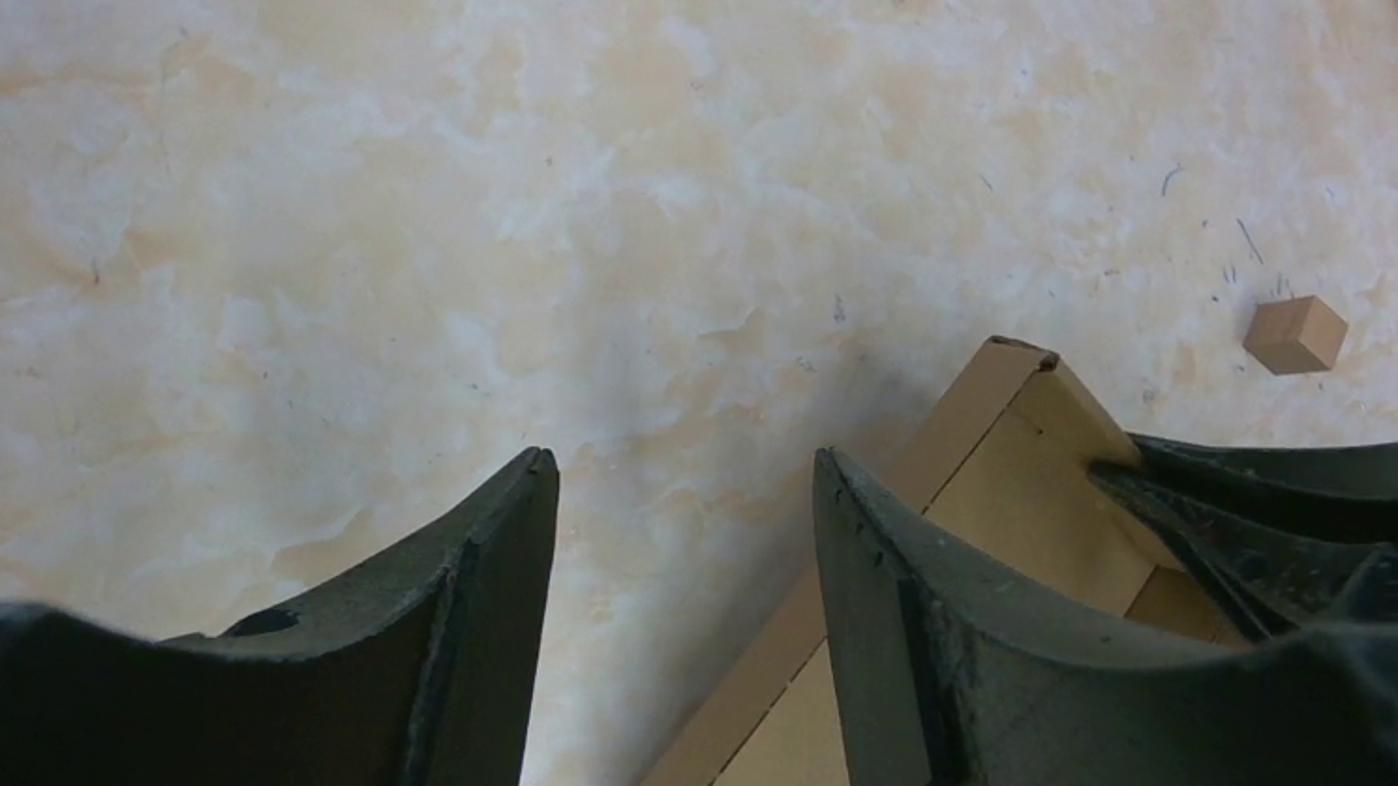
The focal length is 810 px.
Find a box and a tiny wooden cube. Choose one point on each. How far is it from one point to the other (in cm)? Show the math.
Box: pixel (965, 454), depth ≈ 23.4 cm
Tiny wooden cube: pixel (1297, 327), depth ≈ 35.1 cm
Gap in the image plane ≈ 19.2 cm
Depth gap = 35.1 − 23.4 = 11.7 cm
Distance = √(gap in the image plane² + depth gap²) = √(19.2² + 11.7²) = 22.5 cm
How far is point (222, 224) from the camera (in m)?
0.240
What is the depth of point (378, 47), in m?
0.260
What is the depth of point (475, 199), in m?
0.265
